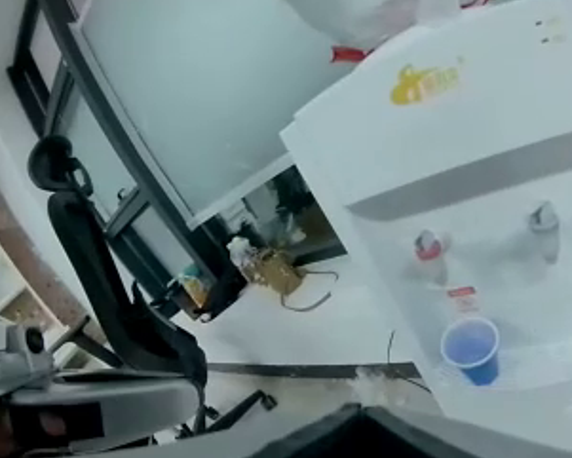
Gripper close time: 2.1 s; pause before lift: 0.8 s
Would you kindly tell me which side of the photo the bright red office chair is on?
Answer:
The office chair is on the left, but it's black, not red.
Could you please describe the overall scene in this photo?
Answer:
This is a tilted indoor view, with a white water dispenser on the right that has two taps and a blue cup below them. On the left is a black office chair with a headrest, near dark-framed glass panels. A tan bag with a strap sits by the glass in the middle of the view.
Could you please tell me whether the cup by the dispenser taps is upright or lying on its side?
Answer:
The cup is standing upright.
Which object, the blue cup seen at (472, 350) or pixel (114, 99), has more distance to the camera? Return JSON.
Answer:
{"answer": "pixel (114, 99)"}
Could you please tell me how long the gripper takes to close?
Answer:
The gripper takes 2.1 s to close.
